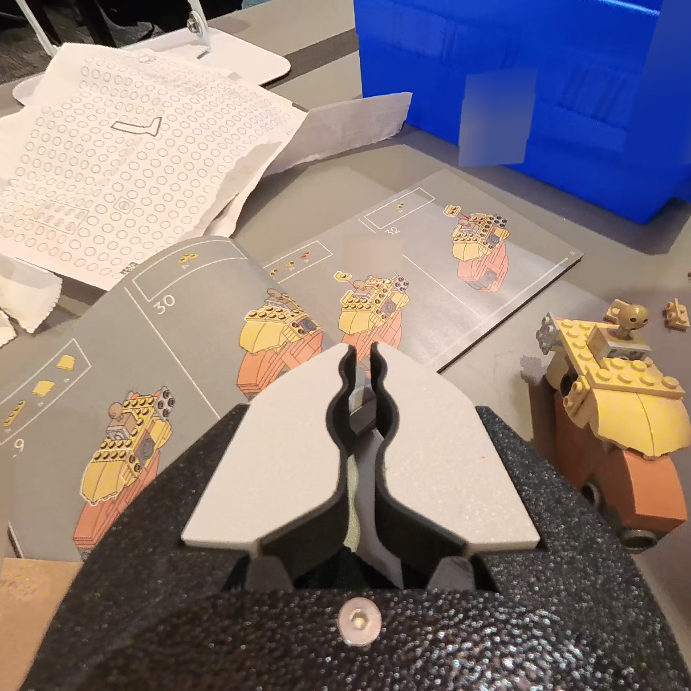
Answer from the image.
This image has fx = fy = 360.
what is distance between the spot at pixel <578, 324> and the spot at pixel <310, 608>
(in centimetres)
17.1 centimetres
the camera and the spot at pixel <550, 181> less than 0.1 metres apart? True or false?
False
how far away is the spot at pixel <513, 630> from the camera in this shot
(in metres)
0.044 metres
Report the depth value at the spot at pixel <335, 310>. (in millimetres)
213 millimetres
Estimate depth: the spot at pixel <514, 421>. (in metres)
0.173 metres
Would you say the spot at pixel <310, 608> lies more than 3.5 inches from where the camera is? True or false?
False
